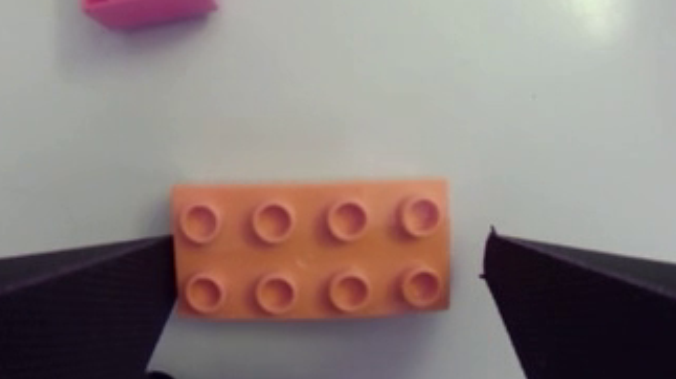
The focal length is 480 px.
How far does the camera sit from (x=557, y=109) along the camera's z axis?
126 mm

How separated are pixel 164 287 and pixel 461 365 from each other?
0.276 feet

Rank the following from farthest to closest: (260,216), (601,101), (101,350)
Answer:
(601,101) > (260,216) > (101,350)

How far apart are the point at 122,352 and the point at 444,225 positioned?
7.5 cm

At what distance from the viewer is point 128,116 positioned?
119mm

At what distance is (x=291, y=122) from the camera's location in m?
0.122

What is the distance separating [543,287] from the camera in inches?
3.27

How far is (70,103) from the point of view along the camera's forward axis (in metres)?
0.117

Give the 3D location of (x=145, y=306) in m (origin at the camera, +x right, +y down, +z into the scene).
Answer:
(-0.040, 0.026, 0.093)

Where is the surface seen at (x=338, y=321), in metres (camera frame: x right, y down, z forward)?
(0.000, 0.036, 0.126)

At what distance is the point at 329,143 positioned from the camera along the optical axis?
123mm

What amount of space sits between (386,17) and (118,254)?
8.9 cm

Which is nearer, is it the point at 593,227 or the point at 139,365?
the point at 139,365

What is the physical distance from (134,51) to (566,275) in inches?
4.59

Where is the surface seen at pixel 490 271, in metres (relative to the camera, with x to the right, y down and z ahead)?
(0.037, 0.020, 0.111)

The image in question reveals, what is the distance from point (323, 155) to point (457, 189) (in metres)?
0.037

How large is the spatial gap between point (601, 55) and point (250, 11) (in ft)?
0.346

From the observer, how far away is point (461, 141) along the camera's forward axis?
12.5 cm

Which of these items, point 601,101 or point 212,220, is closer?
point 212,220

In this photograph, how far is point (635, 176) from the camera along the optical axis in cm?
12.9

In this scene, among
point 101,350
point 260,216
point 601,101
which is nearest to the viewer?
point 101,350

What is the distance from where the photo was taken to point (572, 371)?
7.3 centimetres

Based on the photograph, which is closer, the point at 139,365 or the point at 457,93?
the point at 139,365
